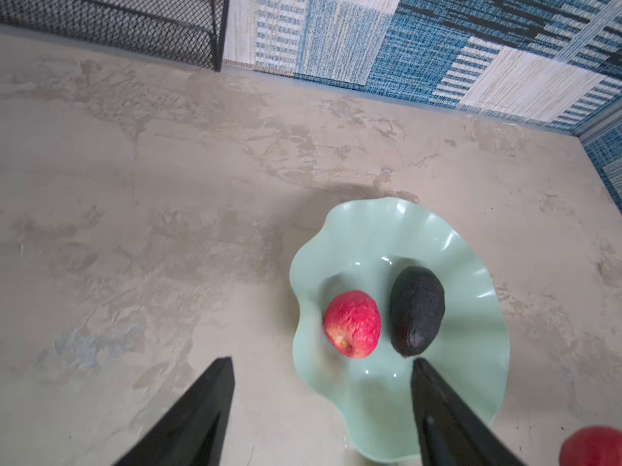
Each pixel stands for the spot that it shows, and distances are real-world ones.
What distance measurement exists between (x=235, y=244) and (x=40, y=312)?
17.1 cm

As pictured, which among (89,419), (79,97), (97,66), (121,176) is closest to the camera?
(89,419)

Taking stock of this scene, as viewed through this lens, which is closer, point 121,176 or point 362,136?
point 121,176

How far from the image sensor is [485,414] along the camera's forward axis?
22.8 centimetres

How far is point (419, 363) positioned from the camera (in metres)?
0.091

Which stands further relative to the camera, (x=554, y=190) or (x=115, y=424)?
(x=554, y=190)

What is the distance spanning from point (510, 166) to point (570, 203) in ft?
0.439

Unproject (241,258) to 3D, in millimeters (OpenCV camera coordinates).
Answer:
(-77, 26, 295)

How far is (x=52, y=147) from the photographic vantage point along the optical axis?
0.970ft

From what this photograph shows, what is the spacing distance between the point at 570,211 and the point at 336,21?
0.519 metres

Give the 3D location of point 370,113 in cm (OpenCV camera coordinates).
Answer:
(10.1, -19.0, 43.4)

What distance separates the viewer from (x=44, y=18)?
0.339m

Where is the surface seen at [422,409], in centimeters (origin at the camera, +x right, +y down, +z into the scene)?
(3.7, 5.4, 8.6)

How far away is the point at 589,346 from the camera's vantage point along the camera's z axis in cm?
35.6

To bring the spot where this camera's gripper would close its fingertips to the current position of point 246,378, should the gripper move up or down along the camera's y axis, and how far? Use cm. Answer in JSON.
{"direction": "down", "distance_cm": 8.0}

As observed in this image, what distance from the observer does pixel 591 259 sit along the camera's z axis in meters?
0.425

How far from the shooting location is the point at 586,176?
0.519 meters

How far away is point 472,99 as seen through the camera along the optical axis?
0.517 m

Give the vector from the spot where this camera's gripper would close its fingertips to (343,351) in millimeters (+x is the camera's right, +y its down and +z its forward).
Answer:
(29, 59, 159)

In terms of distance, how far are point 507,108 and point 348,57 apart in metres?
0.378

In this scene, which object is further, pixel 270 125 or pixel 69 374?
pixel 270 125

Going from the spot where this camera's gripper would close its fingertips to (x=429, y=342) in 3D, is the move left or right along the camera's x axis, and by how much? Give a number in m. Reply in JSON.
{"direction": "right", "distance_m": 0.119}

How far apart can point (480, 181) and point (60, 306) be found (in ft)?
1.864

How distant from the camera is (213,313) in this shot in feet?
0.883

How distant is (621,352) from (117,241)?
0.671 metres

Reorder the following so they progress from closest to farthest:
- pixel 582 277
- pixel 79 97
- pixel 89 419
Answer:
pixel 89 419 < pixel 79 97 < pixel 582 277

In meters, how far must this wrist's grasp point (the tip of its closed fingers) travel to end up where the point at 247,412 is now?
0.192
